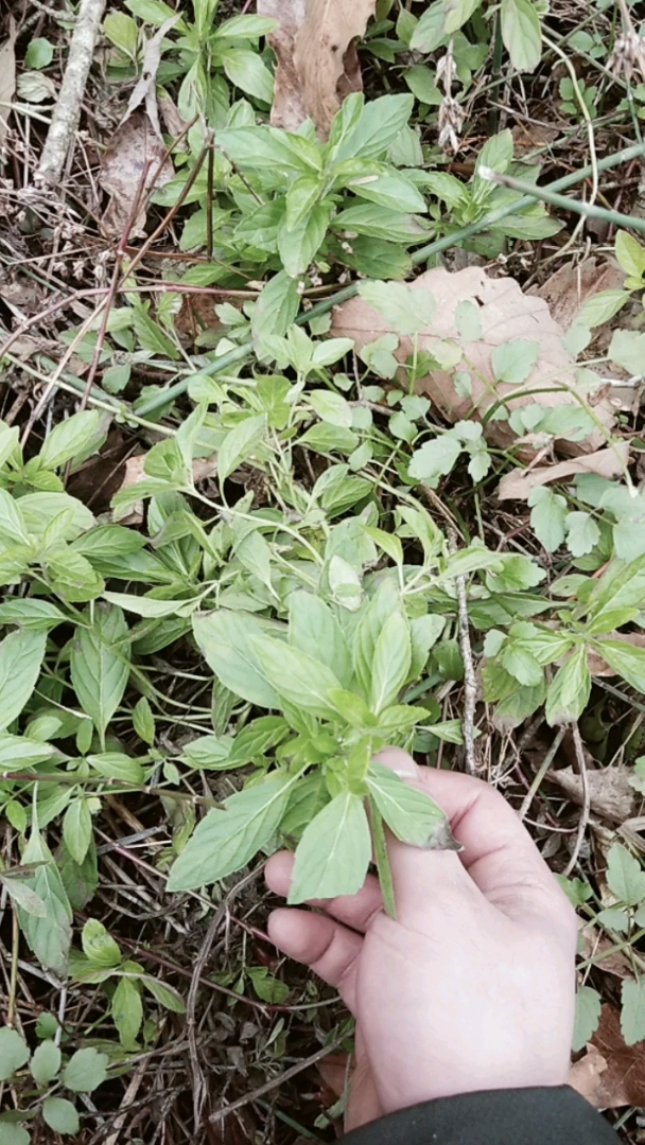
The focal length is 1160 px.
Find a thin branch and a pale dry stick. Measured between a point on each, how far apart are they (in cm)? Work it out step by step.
Thin branch: pixel (585, 799), depth ≈ 52.2 cm
Pale dry stick: pixel (467, 669), depth ≈ 47.6 cm
Gap across the image ≈ 8.6 cm
Depth gap = 52.2 − 47.6 = 4.6 cm
Distance = √(gap across the image² + depth gap²) = √(8.6² + 4.6²) = 9.8 cm
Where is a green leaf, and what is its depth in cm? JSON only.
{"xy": [101, 664], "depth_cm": 49.1}
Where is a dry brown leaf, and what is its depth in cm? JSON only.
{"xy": [495, 331], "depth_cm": 53.9}
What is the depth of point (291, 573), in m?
0.466
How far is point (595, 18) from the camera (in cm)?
58.0
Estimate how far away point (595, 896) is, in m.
0.538
